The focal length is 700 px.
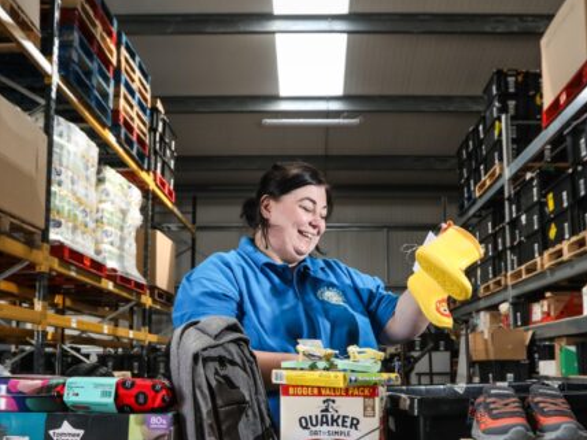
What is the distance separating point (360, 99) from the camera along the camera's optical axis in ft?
35.5

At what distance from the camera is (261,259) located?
2484 millimetres

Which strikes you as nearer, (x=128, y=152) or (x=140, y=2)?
(x=128, y=152)

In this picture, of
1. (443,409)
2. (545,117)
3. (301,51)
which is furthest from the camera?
(301,51)

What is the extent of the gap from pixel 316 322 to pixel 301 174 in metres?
0.54

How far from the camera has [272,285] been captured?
2459mm

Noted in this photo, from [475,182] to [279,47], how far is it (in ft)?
10.7

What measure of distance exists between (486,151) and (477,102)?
6.14ft

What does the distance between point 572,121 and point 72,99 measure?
413 cm

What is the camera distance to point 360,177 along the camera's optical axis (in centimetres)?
1427

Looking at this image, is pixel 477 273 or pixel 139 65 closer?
pixel 139 65

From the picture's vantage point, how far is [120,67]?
6981mm

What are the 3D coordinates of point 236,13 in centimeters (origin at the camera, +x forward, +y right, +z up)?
(866, -67, 246)

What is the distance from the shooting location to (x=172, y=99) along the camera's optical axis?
11.0 metres

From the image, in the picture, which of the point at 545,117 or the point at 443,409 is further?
the point at 545,117

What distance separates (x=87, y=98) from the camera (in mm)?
5873

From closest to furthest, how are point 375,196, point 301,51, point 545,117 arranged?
point 545,117, point 301,51, point 375,196

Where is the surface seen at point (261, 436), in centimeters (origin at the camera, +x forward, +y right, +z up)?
(158, -7, -50)

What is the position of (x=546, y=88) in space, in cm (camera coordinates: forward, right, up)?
(646, 231, 119)

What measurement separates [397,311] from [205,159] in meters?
11.2

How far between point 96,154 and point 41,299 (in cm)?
152

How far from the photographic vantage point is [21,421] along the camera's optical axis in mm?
1226

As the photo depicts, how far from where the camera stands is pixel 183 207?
14928 mm
